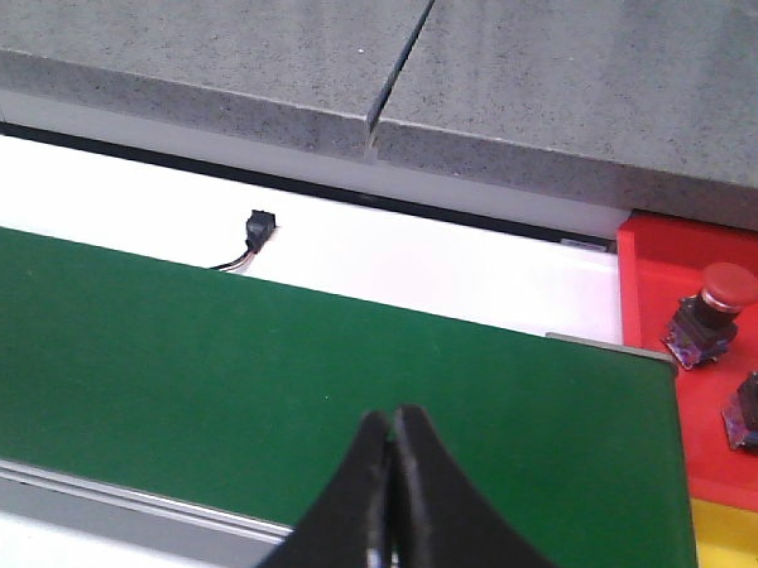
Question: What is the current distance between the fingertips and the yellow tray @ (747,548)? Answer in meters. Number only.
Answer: 0.342

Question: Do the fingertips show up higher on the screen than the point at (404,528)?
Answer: yes

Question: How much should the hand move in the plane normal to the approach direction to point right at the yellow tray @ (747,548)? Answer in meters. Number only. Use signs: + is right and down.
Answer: [0.204, 0.197]

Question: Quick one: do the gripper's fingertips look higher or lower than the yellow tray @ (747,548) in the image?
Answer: higher

